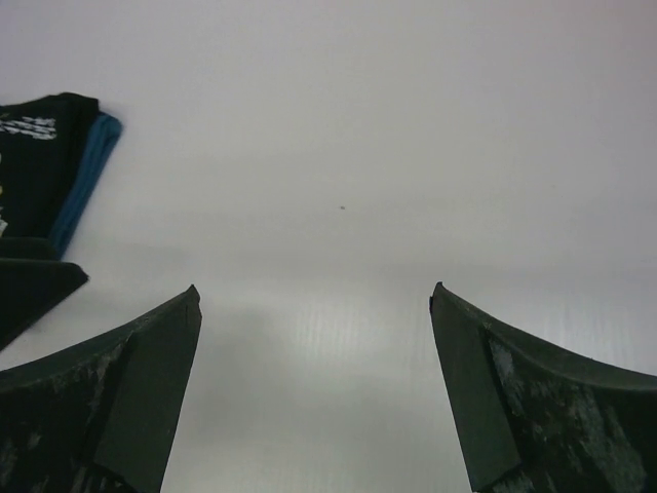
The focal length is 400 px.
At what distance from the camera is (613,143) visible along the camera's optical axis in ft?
0.95

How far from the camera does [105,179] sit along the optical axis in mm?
416

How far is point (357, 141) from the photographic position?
347 millimetres

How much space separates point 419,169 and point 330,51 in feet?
0.53

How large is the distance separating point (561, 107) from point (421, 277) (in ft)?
0.56

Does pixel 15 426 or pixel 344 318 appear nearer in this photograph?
pixel 15 426

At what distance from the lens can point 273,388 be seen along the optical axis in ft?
0.98

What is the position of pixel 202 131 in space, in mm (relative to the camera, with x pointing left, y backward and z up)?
(128, -399, 116)

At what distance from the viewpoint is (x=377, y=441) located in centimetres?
26.8

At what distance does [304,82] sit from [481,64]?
0.16m

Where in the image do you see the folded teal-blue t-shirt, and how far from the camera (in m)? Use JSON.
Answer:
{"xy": [90, 175], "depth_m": 0.410}

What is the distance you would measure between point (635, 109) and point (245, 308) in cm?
33.0

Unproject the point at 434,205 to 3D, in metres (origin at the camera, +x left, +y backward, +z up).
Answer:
(-0.079, -0.310, 0.033)

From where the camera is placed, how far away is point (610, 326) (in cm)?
25.3

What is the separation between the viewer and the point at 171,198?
383 mm

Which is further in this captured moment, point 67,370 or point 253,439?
point 253,439

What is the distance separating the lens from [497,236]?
0.29m

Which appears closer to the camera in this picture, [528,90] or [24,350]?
[528,90]
